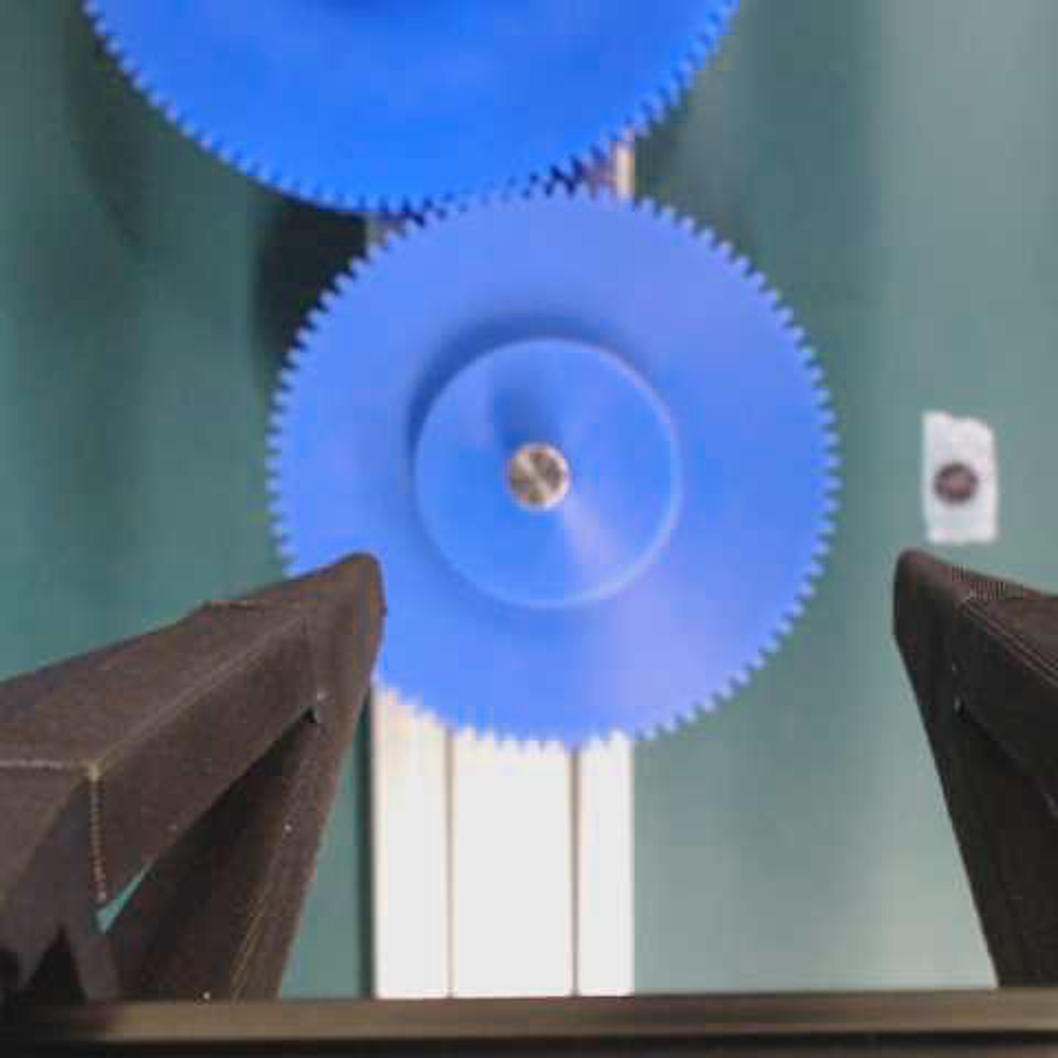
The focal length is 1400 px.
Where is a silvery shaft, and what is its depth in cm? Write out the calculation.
Location: (541, 472)
Edge pixels: (538, 444), (538, 508)
Span in pixels = 508 − 444 = 64 px
Real span ≈ 1.3 cm
Depth = focal length × real span / span in pixels = 1400 × 1.3 / 64 = 28.4 cm
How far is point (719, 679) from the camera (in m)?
0.308
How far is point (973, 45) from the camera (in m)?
0.355
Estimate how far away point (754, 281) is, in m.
0.304
